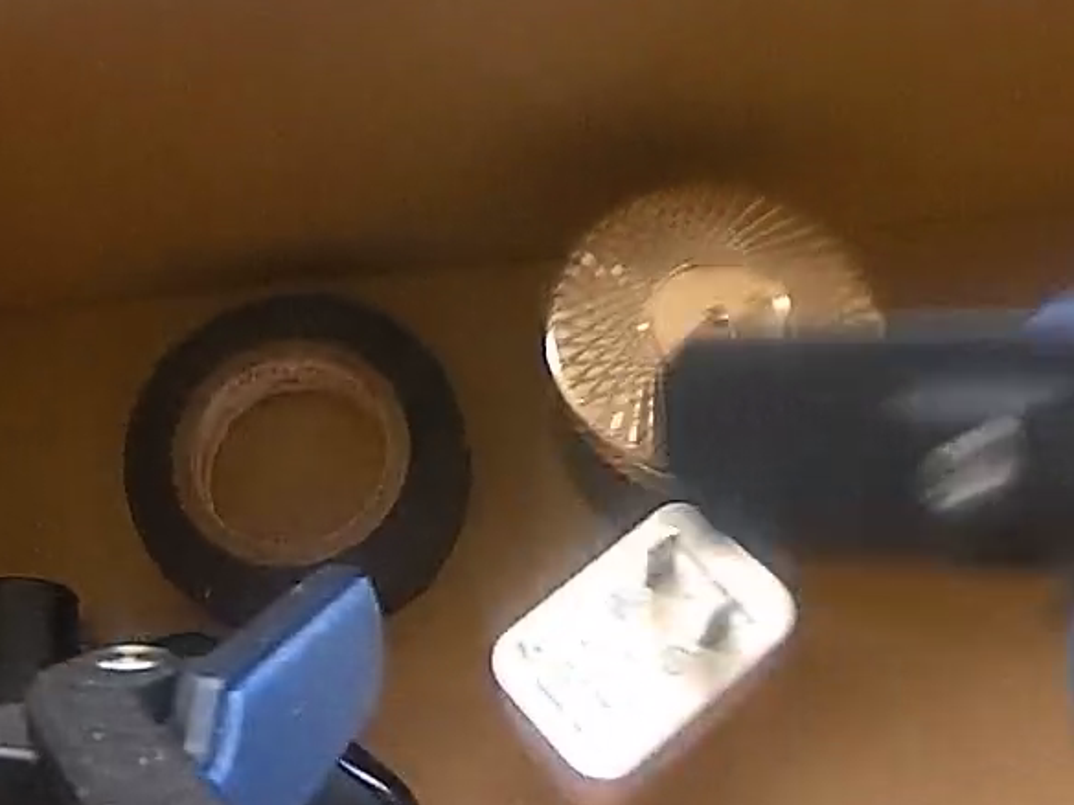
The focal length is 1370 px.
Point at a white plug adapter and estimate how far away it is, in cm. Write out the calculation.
Position in the image: (642, 662)
Opposite edges: (576, 572), (706, 728)
Apparent size = sqrt((706 - 576)**2 + (728 - 572)**2) = 203 px
Real size ~ 3.1 cm
Distance = focal length * real size / apparent size = 1370 * 3.1 / 203 = 20.9 cm
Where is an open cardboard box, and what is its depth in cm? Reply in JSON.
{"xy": [274, 46], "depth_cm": 22.3}
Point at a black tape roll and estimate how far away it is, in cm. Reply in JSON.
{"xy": [297, 445], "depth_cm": 25.3}
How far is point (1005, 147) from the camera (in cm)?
28.5
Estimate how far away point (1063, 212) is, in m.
0.308
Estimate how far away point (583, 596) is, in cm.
20.6
